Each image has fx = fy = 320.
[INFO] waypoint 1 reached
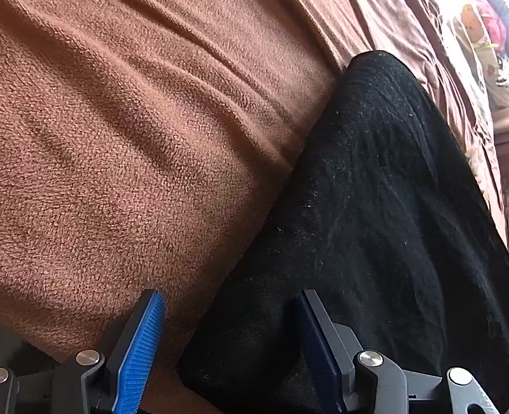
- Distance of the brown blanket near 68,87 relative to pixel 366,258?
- About 17.6 cm apart.
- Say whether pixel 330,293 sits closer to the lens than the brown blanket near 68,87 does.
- nope
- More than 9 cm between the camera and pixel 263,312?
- yep
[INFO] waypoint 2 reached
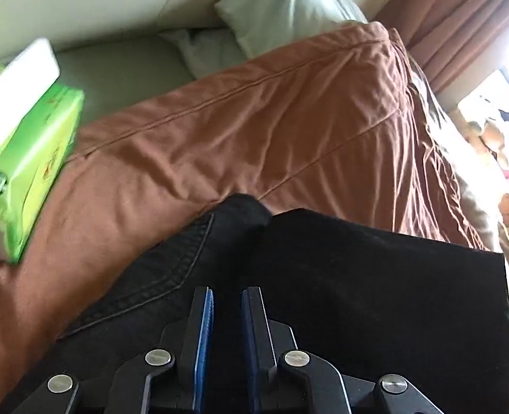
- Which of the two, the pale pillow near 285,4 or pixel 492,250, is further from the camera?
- Pixel 492,250 is farther.
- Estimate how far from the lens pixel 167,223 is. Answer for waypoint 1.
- Pixel 167,223 sits about 13.1 cm away.
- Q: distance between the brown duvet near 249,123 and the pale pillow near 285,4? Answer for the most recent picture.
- Roughly 18.5 cm.
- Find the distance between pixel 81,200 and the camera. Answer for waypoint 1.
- Roughly 10.8 cm from the viewpoint.
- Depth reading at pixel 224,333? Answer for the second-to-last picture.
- Depth: 10.4 cm.
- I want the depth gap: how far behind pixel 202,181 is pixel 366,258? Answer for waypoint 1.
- I'd say 2.9 cm.
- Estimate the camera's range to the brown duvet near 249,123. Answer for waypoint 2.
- About 35.2 cm from the camera.
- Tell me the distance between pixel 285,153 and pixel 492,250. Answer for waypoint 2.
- The distance is about 99.1 cm.
